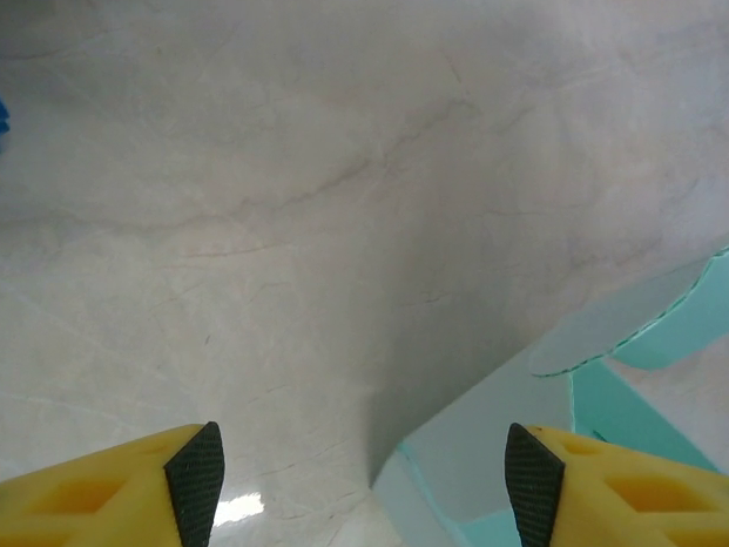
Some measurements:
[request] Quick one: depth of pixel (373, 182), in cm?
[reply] 20.7 cm, roughly.
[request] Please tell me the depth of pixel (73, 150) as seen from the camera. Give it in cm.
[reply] Depth: 13.7 cm.
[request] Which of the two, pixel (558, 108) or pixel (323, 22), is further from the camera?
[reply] pixel (558, 108)
